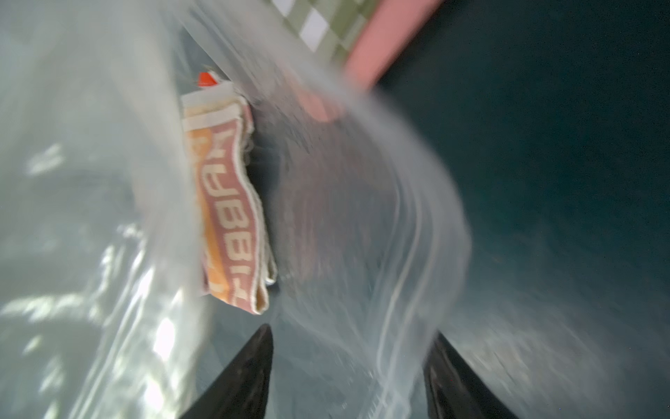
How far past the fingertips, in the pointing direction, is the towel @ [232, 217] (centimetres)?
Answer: ~17.0 centimetres
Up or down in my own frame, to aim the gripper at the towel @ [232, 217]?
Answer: Down
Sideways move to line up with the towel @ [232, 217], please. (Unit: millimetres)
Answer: Left by 119 millimetres
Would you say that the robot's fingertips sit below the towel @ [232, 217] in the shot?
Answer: Yes
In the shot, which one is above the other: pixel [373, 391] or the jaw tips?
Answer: The jaw tips
